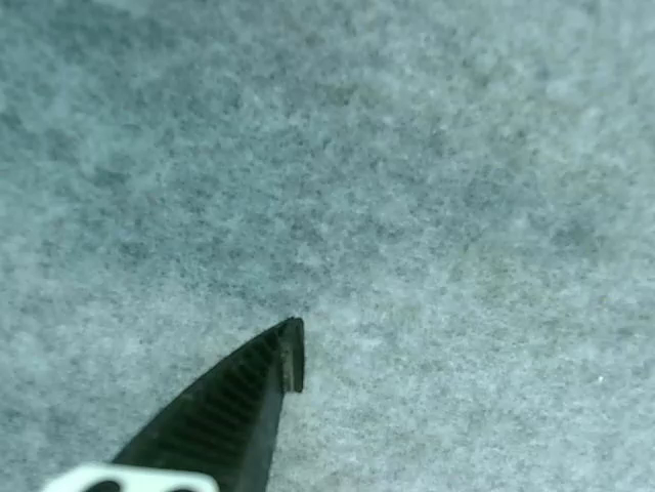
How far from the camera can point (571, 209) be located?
4.81 inches

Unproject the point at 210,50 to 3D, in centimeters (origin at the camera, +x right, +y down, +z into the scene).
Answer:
(-3.1, -4.6, 11.0)

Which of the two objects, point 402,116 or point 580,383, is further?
point 580,383

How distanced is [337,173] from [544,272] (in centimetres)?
6.4

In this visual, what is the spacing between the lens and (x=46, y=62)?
0.110m

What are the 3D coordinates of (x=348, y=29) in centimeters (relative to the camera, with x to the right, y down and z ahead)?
(0.2, -5.1, 10.8)

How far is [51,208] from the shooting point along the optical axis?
0.119 m

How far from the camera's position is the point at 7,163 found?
116mm

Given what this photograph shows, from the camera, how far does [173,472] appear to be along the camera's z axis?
7.7 centimetres

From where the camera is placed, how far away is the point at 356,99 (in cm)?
11.3

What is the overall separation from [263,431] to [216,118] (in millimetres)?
74

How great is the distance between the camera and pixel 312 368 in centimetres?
13.4

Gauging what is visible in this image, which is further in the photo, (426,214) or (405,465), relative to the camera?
(405,465)

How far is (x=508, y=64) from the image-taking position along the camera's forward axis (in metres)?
0.111

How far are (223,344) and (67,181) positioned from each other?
0.193 feet

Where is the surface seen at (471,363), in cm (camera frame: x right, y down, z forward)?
(3.9, 3.4, 13.6)

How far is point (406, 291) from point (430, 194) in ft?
0.092

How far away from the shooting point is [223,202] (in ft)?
0.396

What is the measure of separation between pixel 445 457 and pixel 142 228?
0.369 ft

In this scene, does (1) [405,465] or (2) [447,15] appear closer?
(2) [447,15]
